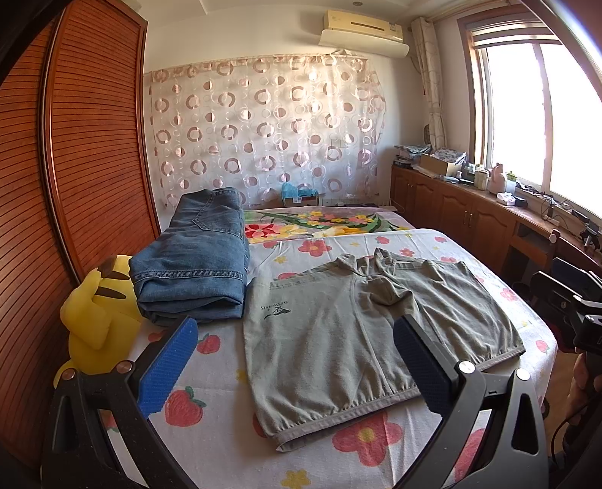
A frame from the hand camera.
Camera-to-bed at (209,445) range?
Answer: The camera depth at the bed at (209,445) is 14.4 centimeters.
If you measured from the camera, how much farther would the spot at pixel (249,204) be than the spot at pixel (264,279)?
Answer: From the camera, the spot at pixel (249,204) is more distant than the spot at pixel (264,279) by 172.8 centimeters.
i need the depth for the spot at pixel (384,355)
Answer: The spot at pixel (384,355) is at a depth of 24.5 centimeters.
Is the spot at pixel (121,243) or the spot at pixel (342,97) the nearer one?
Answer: Of the spot at pixel (121,243) and the spot at pixel (342,97), the one in front from the camera's view is the spot at pixel (121,243).
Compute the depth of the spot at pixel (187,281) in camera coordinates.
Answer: The image puts the spot at pixel (187,281) at a depth of 27.2 centimeters.
